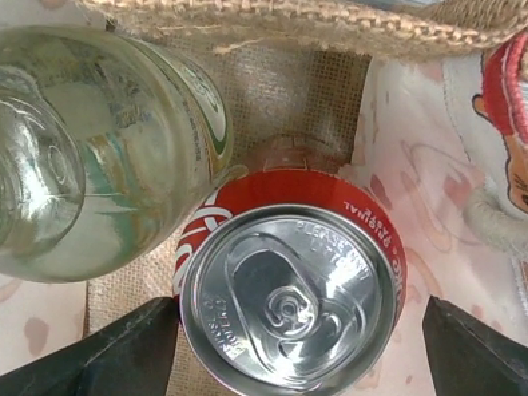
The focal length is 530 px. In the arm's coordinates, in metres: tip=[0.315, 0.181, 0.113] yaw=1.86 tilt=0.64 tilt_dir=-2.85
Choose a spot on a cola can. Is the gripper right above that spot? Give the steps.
Cola can: at (292, 260)
Where the gripper would land: (299, 309)
Error right in the picture ≈ -0.001 m
Error up in the picture ≈ 0.020 m
Picture right, in the arm's axes = (cos(yaw), sin(yaw)) = (cos(1.86), sin(1.86)) = (-0.285, 0.958)
Picture up, in the arm's axes = (-sin(yaw), cos(yaw)) = (-0.958, -0.285)
Move = error right * picture right + error up * picture up = -0.001 * (-0.285, 0.958) + 0.020 * (-0.958, -0.285) = (-0.019, -0.007) m
New position = tip + move = (0.315, 0.181) + (-0.019, -0.007) = (0.296, 0.174) m
Length of the move = sqrt((-0.019)^2 + (-0.007)^2) = 0.02025 m
Lined up (within 0.02 m)? 0.02025 >= 0.02, so no
